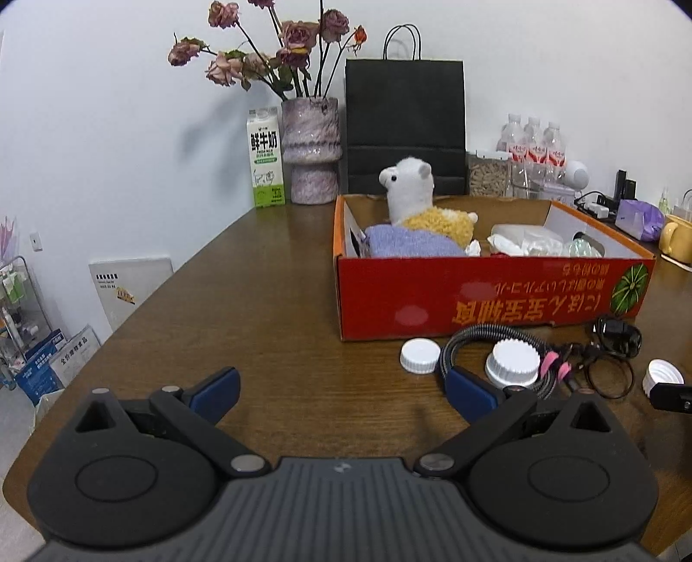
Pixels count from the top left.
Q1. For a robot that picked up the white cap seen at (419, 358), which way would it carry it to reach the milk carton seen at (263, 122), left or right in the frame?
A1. left

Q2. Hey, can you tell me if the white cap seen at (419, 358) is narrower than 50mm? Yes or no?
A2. yes

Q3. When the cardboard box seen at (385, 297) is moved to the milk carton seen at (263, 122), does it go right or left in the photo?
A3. left

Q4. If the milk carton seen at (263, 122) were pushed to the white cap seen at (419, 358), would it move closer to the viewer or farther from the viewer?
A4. closer

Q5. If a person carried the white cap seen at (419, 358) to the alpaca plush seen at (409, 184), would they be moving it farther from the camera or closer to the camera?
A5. farther

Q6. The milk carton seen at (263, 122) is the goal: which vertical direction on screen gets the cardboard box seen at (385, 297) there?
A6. up

